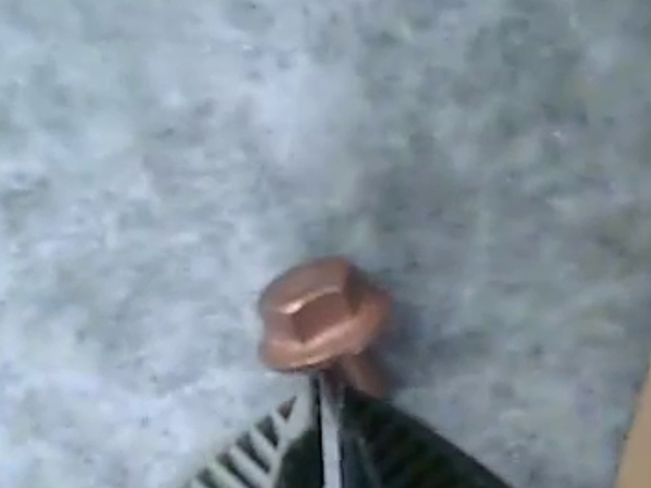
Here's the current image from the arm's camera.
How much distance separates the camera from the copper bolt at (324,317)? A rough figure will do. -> Somewhere near 0.11 meters.
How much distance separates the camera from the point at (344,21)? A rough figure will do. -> Somewhere near 0.12 meters.
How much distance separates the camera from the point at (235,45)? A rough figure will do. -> Somewhere near 0.12 meters.
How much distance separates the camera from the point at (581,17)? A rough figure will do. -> Somewhere near 0.12 meters.
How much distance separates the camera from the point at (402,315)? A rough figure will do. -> Somewhere near 0.13 meters.
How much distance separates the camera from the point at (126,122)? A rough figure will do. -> Somewhere near 0.12 meters.
